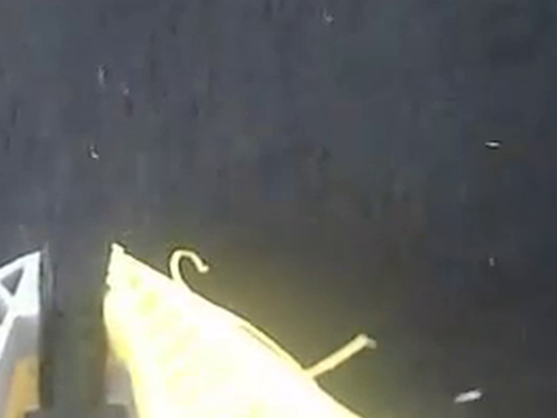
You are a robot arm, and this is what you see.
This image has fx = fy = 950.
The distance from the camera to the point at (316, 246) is 16 cm.
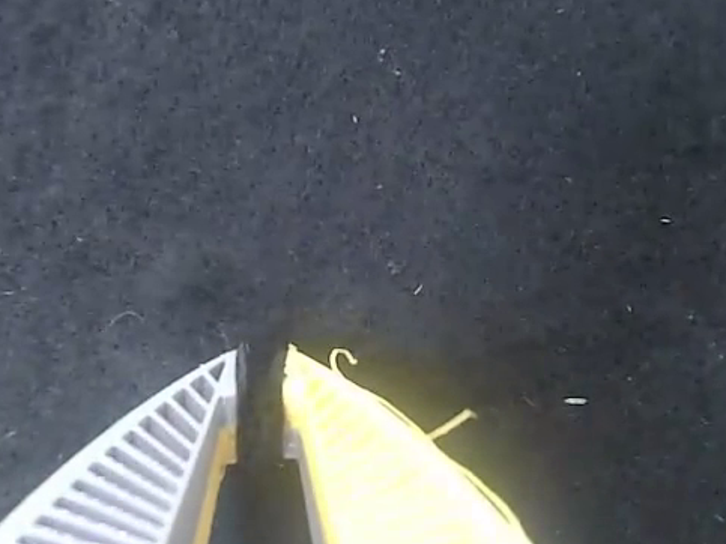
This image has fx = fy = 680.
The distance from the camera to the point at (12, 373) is 12 cm.
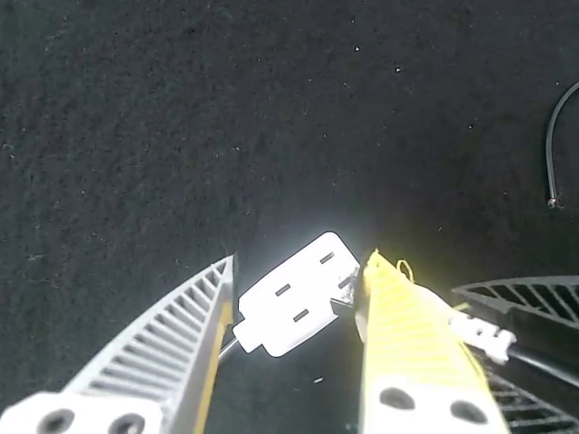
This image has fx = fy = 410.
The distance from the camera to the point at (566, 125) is 21 cm.
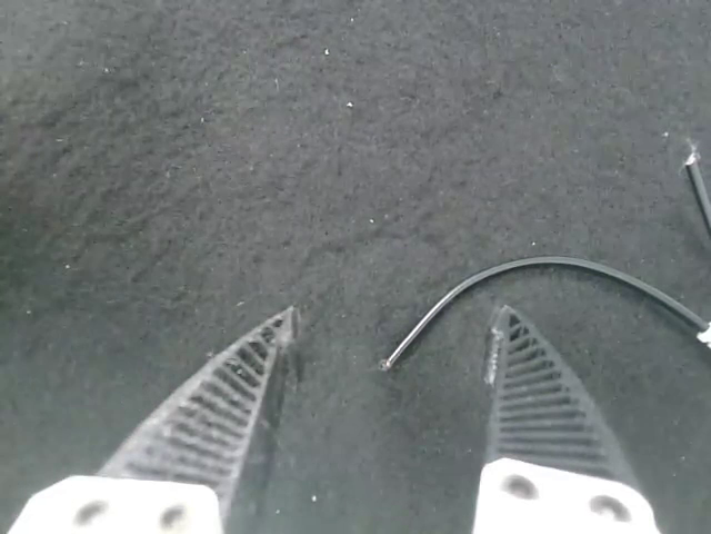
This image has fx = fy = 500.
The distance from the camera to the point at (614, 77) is 20 cm.
